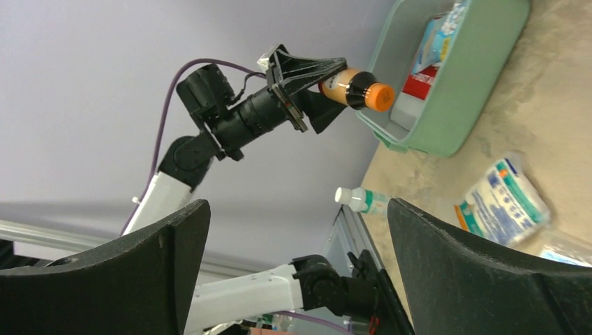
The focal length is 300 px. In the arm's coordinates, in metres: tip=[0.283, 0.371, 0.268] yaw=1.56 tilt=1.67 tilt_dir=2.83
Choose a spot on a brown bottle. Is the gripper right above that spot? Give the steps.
Brown bottle: at (352, 87)
Going straight down, the gripper lands: right of the picture
Offset right in the picture ≈ 0.005 m (measured in the arm's xy plane; from this camera angle, the point appears left of the landing spot)
Offset up in the picture ≈ 0.227 m
Picture right, in the arm's axes = (cos(yaw), sin(yaw)) = (cos(1.56), sin(1.56)) = (0.011, 1.000)
Picture up, in the arm's axes = (-sin(yaw), cos(yaw)) = (-1.000, 0.011)
Move = offset right * picture right + offset up * picture up = 0.005 * (0.011, 1.000) + 0.227 * (-1.000, 0.011) = (-0.227, 0.007) m
Target = tip + move = (0.283, 0.371) + (-0.227, 0.007) = (0.056, 0.378) m
Length of the move = sqrt((-0.227)^2 + 0.007^2) = 0.227 m
Lined up (within 0.02 m)? 0.227 >= 0.02, so no
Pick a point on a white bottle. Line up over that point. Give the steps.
White bottle: at (366, 202)
Going straight down, the gripper lands: right of the picture
Offset right in the picture ≈ -0.199 m
Offset up in the picture ≈ 0.311 m
Picture right, in the arm's axes = (cos(yaw), sin(yaw)) = (cos(1.56), sin(1.56)) = (0.011, 1.000)
Picture up, in the arm's axes = (-sin(yaw), cos(yaw)) = (-1.000, 0.011)
Move = offset right * picture right + offset up * picture up = -0.199 * (0.011, 1.000) + 0.311 * (-1.000, 0.011) = (-0.313, -0.196) m
Target = tip + move = (0.283, 0.371) + (-0.313, -0.196) = (-0.030, 0.175) m
Length of the move = sqrt((-0.313)^2 + (-0.196)^2) = 0.369 m
Already lined up (within 0.02 m)? 0.369 >= 0.02, so no
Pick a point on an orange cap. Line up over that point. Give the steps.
Orange cap: at (379, 98)
Going straight down, the gripper lands: right of the picture
Offset right in the picture ≈ 0.009 m (measured in the arm's xy plane; from this camera angle, the point appears left of the landing spot)
Offset up in the picture ≈ 0.209 m
Picture right, in the arm's axes = (cos(yaw), sin(yaw)) = (cos(1.56), sin(1.56)) = (0.011, 1.000)
Picture up, in the arm's axes = (-sin(yaw), cos(yaw)) = (-1.000, 0.011)
Move = offset right * picture right + offset up * picture up = 0.009 * (0.011, 1.000) + 0.209 * (-1.000, 0.011) = (-0.209, 0.011) m
Target = tip + move = (0.283, 0.371) + (-0.209, 0.011) = (0.074, 0.382) m
Length of the move = sqrt((-0.209)^2 + 0.011^2) = 0.209 m
Already lined up (within 0.02 m)? 0.209 >= 0.02, so no
